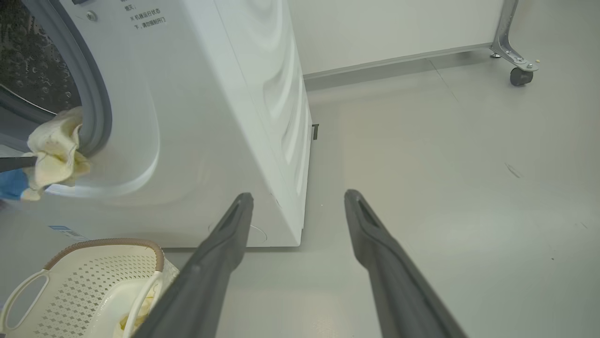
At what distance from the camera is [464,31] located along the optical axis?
28.70 inches

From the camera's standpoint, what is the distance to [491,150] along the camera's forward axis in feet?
1.773

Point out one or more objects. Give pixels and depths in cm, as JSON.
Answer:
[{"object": "caster", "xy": [515, 70], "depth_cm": 66.8}, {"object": "washing machine", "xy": [211, 118], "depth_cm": 23.8}, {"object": "grey gasket", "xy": [96, 108], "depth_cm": 26.2}]

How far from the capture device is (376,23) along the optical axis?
0.715 m

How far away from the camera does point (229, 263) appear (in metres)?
0.079

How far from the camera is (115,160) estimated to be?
337 mm

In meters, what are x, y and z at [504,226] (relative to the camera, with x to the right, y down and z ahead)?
(0.382, 0.105, 0.417)

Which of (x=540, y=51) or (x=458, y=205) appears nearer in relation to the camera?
(x=458, y=205)

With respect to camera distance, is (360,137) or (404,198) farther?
(360,137)

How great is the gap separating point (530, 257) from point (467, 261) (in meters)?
0.103

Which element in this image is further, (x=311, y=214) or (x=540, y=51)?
(x=540, y=51)

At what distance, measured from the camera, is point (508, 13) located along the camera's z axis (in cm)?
68.1

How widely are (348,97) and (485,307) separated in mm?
679

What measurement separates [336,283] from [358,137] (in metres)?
0.403

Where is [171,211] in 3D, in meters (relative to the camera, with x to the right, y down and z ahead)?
(-0.214, 0.071, 0.392)

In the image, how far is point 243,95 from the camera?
24.8 cm

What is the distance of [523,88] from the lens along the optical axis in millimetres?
664

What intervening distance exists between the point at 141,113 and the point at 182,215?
0.650ft
